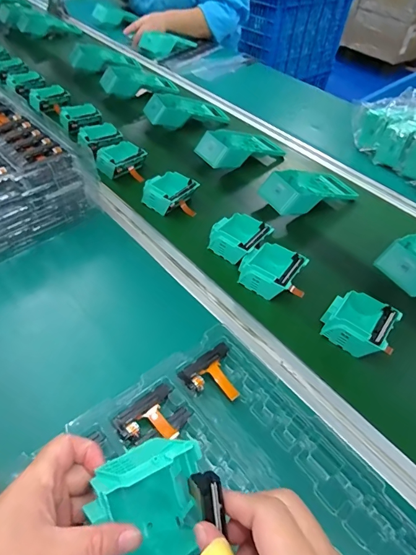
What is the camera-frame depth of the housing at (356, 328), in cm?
49.1
